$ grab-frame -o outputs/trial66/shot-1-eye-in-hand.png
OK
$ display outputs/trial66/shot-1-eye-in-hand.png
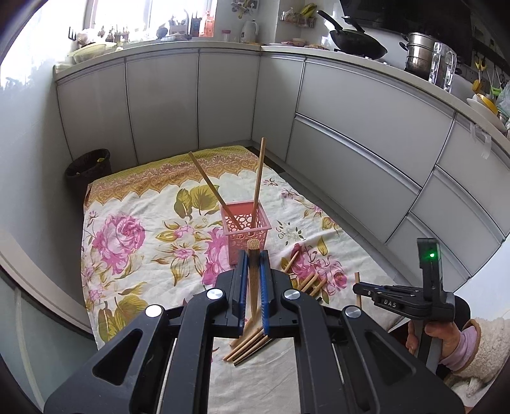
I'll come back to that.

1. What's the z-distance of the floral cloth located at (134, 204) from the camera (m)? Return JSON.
{"value_m": 0.459}
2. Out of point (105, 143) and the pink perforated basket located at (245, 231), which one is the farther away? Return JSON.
{"value": "point (105, 143)"}
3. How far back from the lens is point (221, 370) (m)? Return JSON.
{"value_m": 0.224}
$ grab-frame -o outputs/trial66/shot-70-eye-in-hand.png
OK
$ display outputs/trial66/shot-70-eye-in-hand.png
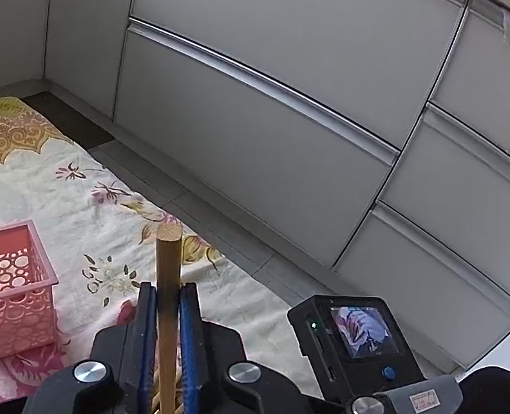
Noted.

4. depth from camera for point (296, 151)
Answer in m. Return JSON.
{"value_m": 0.835}
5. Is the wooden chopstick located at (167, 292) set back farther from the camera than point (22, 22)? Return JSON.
{"value": false}
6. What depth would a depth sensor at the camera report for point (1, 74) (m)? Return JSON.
{"value_m": 1.045}
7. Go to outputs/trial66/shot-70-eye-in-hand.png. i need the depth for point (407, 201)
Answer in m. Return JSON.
{"value_m": 0.746}
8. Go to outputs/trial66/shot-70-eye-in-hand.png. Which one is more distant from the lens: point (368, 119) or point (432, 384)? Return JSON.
{"value": "point (368, 119)"}
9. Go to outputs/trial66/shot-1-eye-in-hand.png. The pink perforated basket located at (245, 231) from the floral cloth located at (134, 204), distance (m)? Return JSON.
{"value_m": 0.345}
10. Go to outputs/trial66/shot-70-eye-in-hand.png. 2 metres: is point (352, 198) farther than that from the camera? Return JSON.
{"value": false}
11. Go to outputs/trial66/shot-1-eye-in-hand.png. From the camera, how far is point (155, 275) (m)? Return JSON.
{"value_m": 0.335}
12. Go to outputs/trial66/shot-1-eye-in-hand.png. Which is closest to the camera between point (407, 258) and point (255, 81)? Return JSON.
{"value": "point (407, 258)"}
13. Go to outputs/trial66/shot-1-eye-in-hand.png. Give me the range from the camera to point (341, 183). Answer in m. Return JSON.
{"value_m": 0.879}
